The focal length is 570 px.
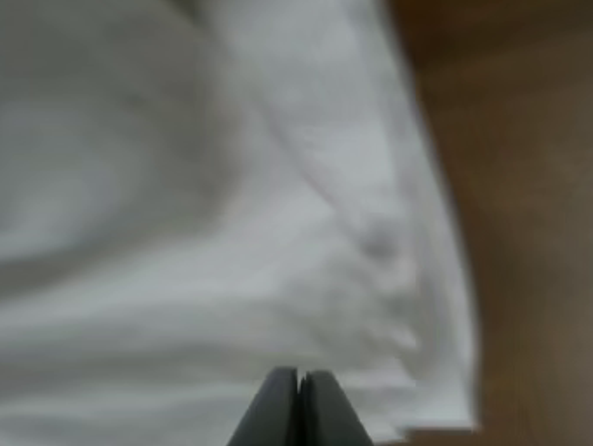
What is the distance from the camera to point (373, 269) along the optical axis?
14.4cm

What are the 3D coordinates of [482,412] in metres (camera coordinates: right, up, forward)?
(0.055, -0.055, 0.169)

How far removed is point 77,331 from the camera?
170 millimetres

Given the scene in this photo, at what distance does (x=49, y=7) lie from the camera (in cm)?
12.6

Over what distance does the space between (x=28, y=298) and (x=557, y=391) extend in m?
0.153

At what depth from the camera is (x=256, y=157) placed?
0.133 m

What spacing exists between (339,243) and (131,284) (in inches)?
2.36

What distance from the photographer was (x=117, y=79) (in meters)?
0.130

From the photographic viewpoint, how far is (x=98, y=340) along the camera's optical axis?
171 millimetres

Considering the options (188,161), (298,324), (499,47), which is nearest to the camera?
(499,47)

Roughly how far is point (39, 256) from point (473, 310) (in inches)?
4.68

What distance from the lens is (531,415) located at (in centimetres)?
16.6

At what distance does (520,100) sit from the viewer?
0.120m

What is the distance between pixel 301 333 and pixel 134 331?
5.0 centimetres

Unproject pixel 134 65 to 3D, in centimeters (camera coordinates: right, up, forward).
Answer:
(-3.7, 3.6, 12.8)

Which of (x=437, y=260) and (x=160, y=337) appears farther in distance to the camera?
(x=160, y=337)

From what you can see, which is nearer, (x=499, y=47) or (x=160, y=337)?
(x=499, y=47)

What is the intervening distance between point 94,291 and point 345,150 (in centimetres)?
8.3

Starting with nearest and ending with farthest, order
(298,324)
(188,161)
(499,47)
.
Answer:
(499,47) → (188,161) → (298,324)

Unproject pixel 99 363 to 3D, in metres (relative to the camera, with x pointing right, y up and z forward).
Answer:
(-0.060, -0.043, 0.177)

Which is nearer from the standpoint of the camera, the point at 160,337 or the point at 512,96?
the point at 512,96

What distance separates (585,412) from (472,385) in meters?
0.032

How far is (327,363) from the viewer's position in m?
0.162
